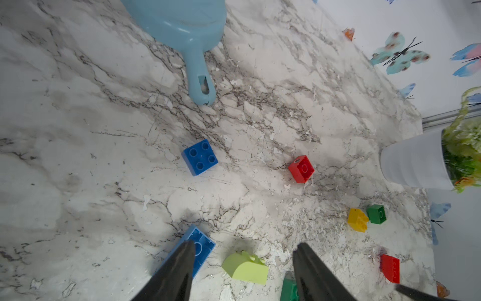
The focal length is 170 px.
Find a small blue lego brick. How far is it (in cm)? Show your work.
Pixel: (199, 157)
Opposite edges: (187, 164), (212, 150)
Span in pixels = sqrt((212 - 187)**2 + (164 - 150)**2) = 29 px
Actual span ~ 3.4 cm
Depth = focal length * actual span / span in pixels = 170 * 3.4 / 29 = 19.9 cm
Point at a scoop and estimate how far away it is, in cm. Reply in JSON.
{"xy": [186, 24], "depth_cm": 20.9}
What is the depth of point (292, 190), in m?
0.285
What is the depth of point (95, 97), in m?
0.177
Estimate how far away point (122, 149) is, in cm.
18.1
